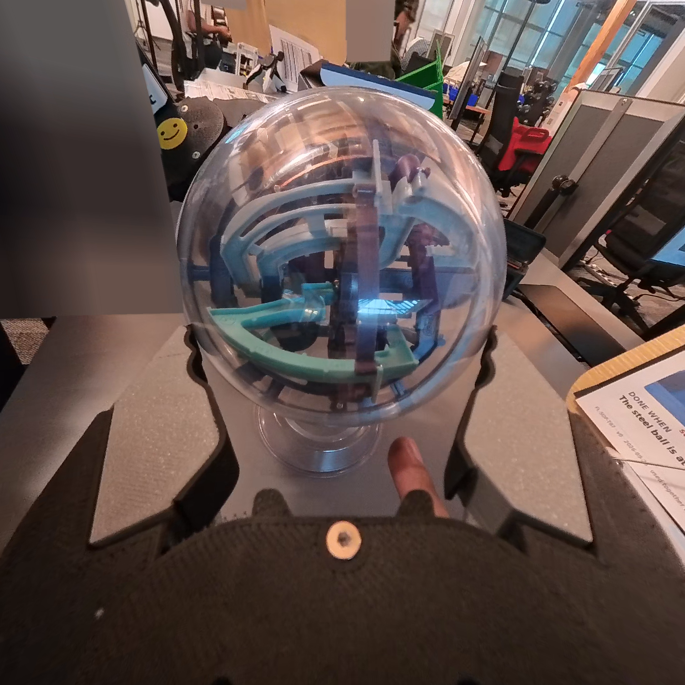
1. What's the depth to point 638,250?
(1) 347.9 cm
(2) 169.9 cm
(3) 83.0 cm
2
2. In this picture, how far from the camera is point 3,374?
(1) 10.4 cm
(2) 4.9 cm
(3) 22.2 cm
3
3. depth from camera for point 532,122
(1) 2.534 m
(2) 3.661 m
1
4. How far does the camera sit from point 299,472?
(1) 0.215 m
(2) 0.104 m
1
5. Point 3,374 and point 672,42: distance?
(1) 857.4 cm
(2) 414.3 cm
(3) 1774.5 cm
1
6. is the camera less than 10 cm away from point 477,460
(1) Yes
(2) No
1
